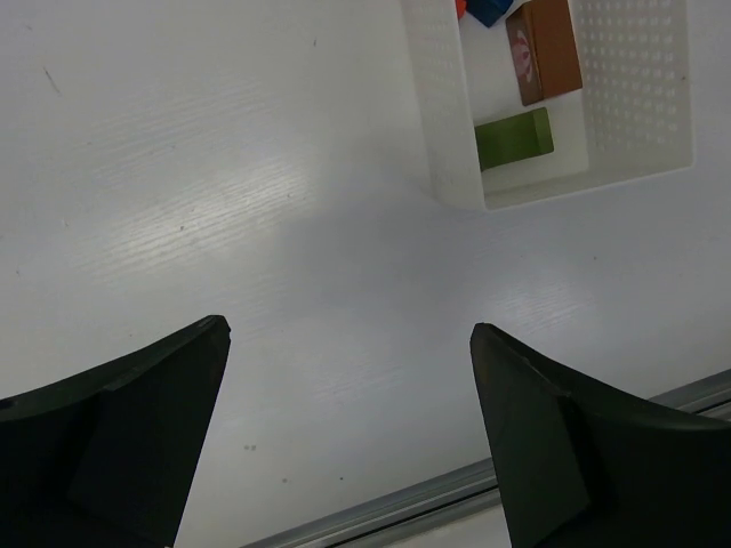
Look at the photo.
Prompt: What's farther from the viewpoint: point (194, 506) or point (505, 478)?
Response: point (194, 506)

Prompt: For this image, determine the depth of point (685, 517). (Unit: cm) Number only.
Response: 5.4

Prompt: Compute the norm of the vector from point (505, 478) to point (29, 509). (Unit: cm) Number only.
Response: 9.9

